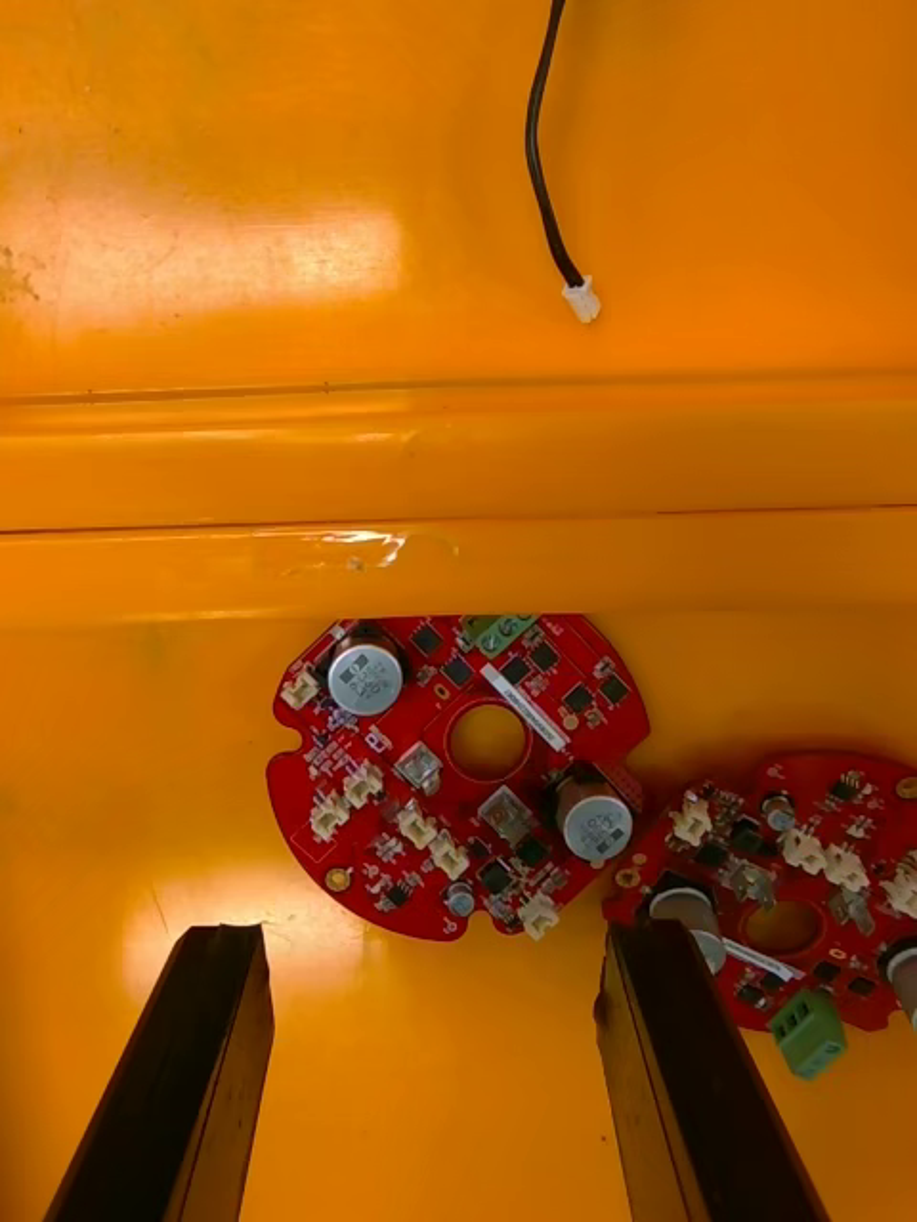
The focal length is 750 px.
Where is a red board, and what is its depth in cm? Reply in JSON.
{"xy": [371, 860], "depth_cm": 18.2}
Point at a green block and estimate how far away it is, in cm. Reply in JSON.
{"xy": [810, 1033], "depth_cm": 19.0}
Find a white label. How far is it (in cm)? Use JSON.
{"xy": [524, 707], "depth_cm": 17.9}
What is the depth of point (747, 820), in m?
0.18
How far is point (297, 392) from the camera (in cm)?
16.6
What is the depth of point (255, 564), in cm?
11.3
